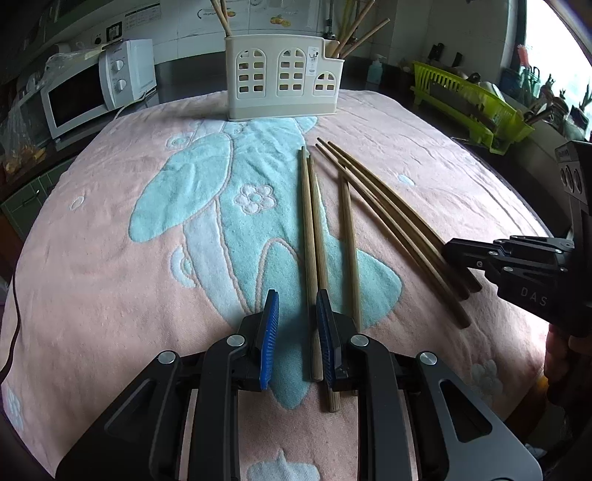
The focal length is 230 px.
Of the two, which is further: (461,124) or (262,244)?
(461,124)

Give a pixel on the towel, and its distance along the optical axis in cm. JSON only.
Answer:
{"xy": [111, 259], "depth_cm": 13.9}

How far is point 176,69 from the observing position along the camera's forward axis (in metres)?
0.71

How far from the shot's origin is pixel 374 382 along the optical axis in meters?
0.06

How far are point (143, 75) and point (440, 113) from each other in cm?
109.4

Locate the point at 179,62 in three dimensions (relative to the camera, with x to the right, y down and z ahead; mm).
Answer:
(-540, -800, 694)

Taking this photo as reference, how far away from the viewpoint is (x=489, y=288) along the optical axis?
0.15m

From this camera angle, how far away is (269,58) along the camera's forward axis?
256 mm

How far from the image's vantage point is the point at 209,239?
16.4 cm

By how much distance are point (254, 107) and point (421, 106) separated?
73.3 centimetres

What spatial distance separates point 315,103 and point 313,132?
8.6 cm

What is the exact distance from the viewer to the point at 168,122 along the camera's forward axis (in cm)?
32.6

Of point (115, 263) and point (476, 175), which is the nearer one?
point (115, 263)

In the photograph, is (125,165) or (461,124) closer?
(125,165)

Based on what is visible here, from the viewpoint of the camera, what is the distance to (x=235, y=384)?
6.1 cm

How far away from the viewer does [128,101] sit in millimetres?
499

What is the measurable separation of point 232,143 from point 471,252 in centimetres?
28.5

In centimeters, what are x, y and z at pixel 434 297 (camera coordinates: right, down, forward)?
(10.0, 4.3, 14.3)
